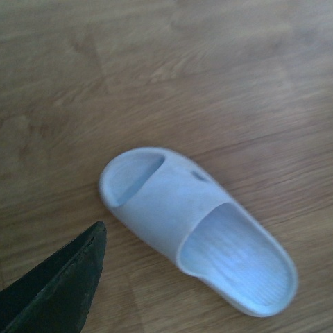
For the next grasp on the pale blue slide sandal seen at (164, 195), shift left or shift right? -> Left.
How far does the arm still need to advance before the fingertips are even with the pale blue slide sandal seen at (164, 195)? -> 15.8 centimeters.
